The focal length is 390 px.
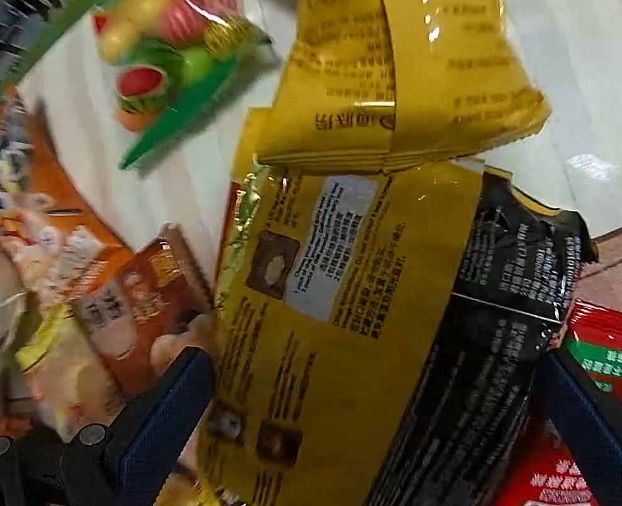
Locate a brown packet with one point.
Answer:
[138,309]

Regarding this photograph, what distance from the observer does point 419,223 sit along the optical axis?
101 mm

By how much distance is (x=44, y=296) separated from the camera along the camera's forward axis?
0.487 feet

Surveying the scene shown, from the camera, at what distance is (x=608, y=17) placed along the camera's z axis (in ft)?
0.313

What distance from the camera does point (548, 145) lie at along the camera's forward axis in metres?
0.111

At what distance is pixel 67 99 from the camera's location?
0.449 ft

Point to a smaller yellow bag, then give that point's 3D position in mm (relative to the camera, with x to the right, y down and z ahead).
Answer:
(409,38), at (26, -60, 94)

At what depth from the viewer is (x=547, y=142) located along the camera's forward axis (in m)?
0.111

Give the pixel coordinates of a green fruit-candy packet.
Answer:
(169,13)

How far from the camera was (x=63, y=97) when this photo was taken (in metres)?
0.137

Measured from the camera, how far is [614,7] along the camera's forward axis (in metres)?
0.094
